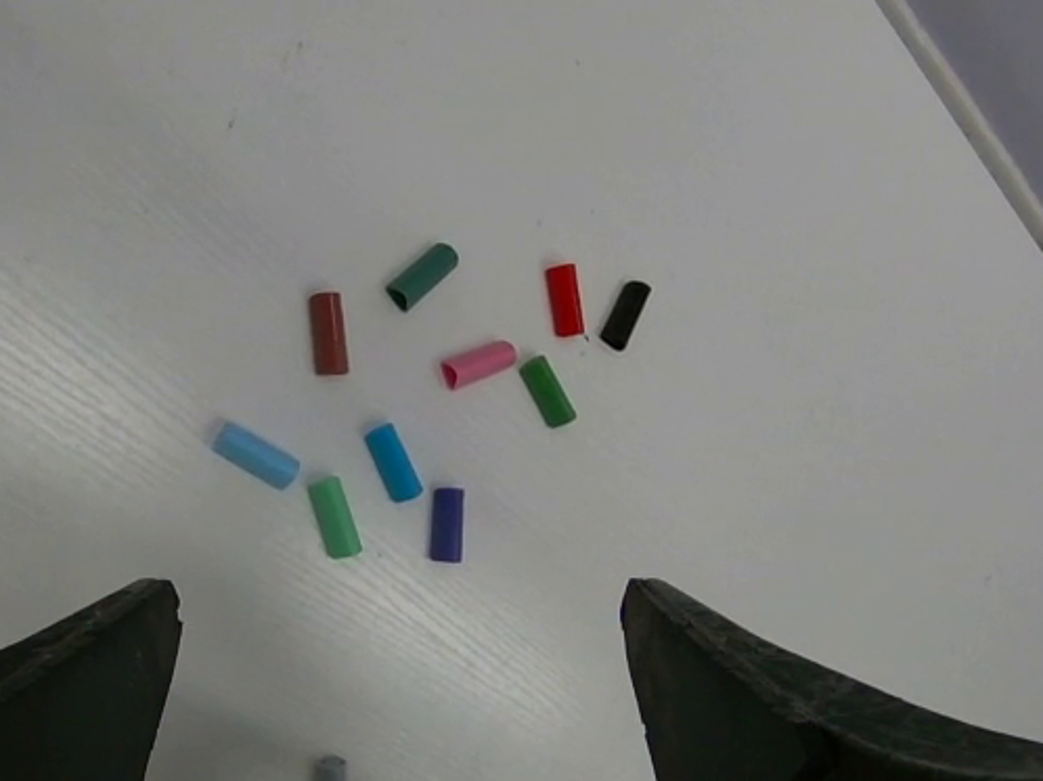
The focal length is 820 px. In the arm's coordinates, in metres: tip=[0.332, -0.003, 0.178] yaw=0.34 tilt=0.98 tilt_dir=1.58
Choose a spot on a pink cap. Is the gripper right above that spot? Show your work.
Pink cap: pixel (497, 356)
Going straight down, the gripper lands at: (220, 557)
Error right in the image ~ 0.110 m
Error up in the image ~ 0.080 m
Image right, in the arm's axes = (cos(yaw), sin(yaw)) = (cos(0.34), sin(0.34)) = (0.943, 0.333)
Image up, in the arm's axes = (-sin(yaw), cos(yaw)) = (-0.333, 0.943)
Move = error right * image right + error up * image up = 0.110 * (0.943, 0.333) + 0.080 * (-0.333, 0.943) = (0.077, 0.112) m
Goal = tip + move = (0.332, -0.003) + (0.077, 0.112) = (0.409, 0.109) m
Distance to move = sqrt(0.077**2 + 0.112**2) = 0.136 m
Lined up (within 0.02 m)? 0.136 >= 0.02, so no
